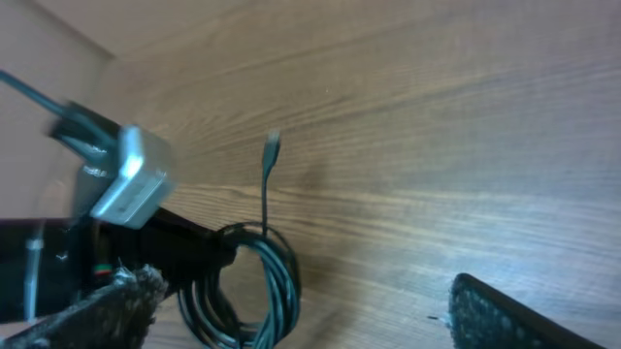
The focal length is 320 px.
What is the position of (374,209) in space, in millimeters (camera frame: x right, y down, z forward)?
(66, 36, 311)

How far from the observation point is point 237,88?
517 mm

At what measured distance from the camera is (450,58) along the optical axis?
1.085 feet

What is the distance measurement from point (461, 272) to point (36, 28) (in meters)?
1.094

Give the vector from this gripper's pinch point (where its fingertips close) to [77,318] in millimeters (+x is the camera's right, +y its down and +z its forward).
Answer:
(-48, -4, -30)

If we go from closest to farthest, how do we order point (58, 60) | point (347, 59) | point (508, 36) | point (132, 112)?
point (508, 36) → point (347, 59) → point (132, 112) → point (58, 60)

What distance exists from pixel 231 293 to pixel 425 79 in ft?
1.059

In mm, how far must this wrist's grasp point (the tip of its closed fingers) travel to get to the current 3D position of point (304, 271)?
240

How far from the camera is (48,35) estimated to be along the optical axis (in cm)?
82.5

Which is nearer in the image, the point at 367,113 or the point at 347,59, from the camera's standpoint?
the point at 367,113

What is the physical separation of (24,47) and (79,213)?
928 millimetres

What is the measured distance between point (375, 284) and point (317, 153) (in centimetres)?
16.2

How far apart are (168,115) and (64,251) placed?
48.0cm

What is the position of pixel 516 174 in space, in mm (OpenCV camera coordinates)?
(172, 2, 257)

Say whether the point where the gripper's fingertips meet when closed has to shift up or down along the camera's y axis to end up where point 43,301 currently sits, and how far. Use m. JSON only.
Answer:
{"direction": "down", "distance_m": 0.034}

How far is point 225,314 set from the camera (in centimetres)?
24.3

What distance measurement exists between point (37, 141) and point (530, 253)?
1046 millimetres

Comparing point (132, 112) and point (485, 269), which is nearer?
point (485, 269)

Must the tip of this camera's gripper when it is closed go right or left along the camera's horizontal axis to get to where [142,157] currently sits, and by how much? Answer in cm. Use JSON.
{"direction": "left", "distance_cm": 8.2}

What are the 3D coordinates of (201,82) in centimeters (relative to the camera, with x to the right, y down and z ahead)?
(-19.8, -16.9, 58.6)

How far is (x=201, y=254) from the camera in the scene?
0.734 feet

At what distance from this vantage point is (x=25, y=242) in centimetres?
16.6

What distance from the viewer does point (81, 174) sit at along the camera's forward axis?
164 millimetres

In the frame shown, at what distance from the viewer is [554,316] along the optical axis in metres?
0.212

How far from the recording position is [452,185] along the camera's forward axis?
0.918ft

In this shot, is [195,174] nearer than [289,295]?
No

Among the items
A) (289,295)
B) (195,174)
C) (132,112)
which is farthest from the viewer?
(132,112)
